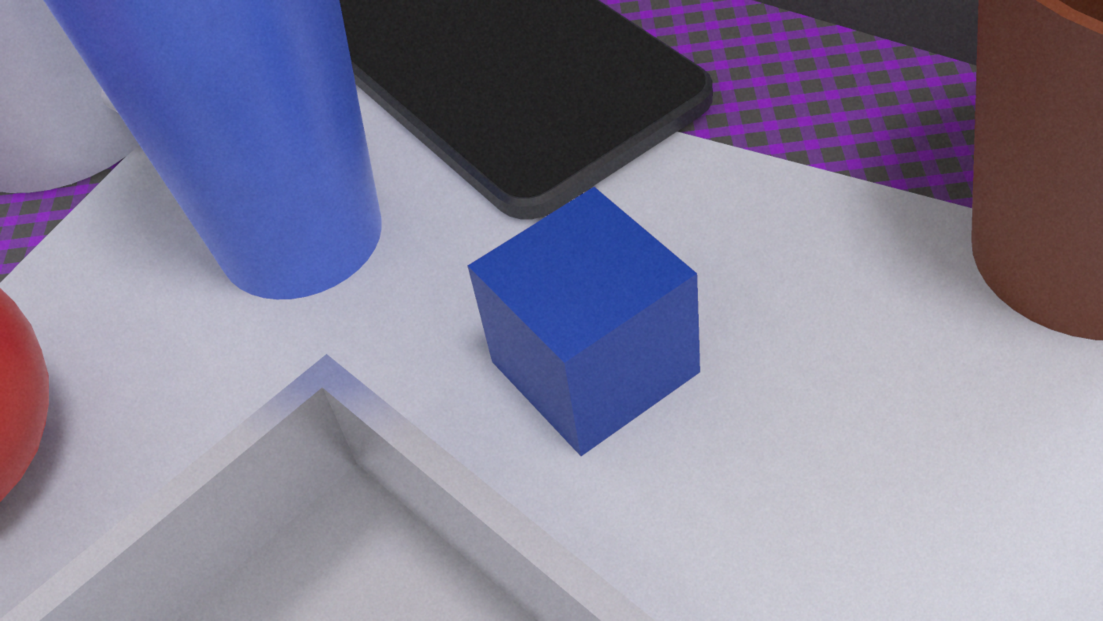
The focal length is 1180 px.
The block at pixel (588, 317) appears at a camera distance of 25.3 centimeters.
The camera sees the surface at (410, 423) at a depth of 24.4 centimeters.
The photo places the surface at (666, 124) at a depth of 33.2 centimeters.
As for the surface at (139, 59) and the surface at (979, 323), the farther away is the surface at (979, 323).
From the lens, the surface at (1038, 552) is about 24.6 centimeters away.
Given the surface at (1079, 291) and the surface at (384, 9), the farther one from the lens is the surface at (384, 9).
